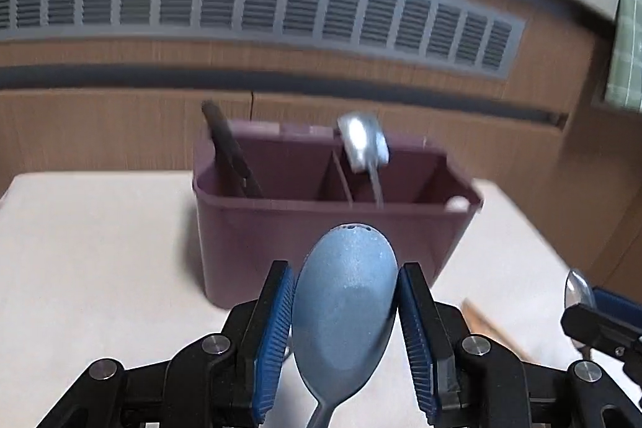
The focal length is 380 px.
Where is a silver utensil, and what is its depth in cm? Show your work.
Location: (365, 141)
Endpoints: (353, 112), (383, 195)
Size in pixels = sqrt((383 - 353)^2 + (195 - 112)^2) = 88 px
Actual size: about 6.6 cm
Distance from the camera = focal length * actual size / size in pixels = 380 * 6.6 / 88 = 28.5 cm
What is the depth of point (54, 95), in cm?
28.5
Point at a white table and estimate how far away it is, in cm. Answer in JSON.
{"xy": [95, 280], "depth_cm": 23.6}
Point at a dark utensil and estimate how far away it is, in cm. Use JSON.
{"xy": [231, 150], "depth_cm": 24.6}
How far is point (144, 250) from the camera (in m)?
0.275
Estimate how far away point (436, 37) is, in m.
0.370
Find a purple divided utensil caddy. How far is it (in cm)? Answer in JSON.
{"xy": [268, 233], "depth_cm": 21.3}
